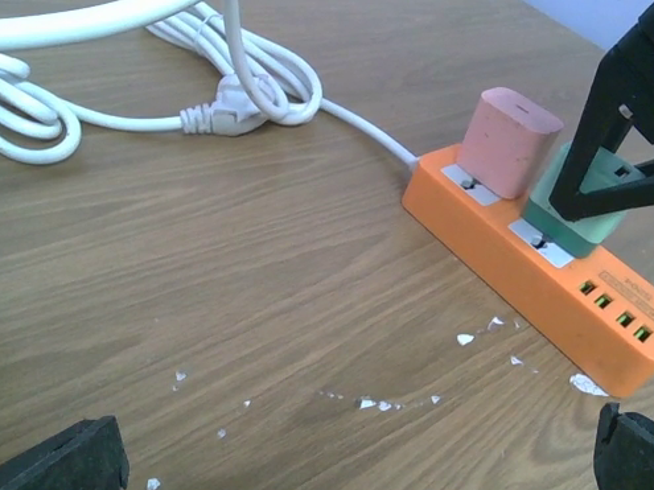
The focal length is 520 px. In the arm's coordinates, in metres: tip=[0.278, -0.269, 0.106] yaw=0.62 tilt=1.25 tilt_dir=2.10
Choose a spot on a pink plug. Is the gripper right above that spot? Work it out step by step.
Pink plug: pixel (508, 140)
Where the gripper would land: below the picture
Gap right in the picture ≈ 0.083 m
Gap up in the picture ≈ 0.180 m
Picture right, in the arm's axes = (cos(yaw), sin(yaw)) = (cos(0.62), sin(0.62)) = (0.814, 0.581)
Picture up, in the arm's axes = (-sin(yaw), cos(yaw)) = (-0.581, 0.814)
Move = gap right × picture right + gap up × picture up = 0.083 × (0.814, 0.581) + 0.180 × (-0.581, 0.814) = (-0.037, 0.195) m
New position = tip + move = (0.278, -0.269) + (-0.037, 0.195) = (0.241, -0.074) m
Distance to move = √((-0.037)² + 0.195²) = 0.198 m
Lined up (within 0.02 m)? 0.198 ≥ 0.02, so no
